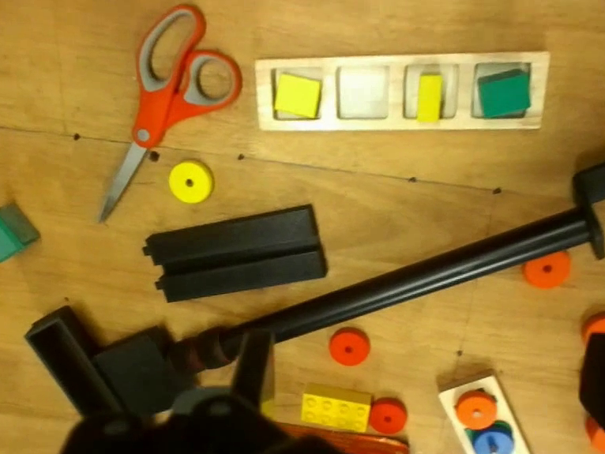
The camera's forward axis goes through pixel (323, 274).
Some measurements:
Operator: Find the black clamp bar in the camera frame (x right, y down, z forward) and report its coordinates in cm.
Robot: (7.6, 0.8, 47.2)
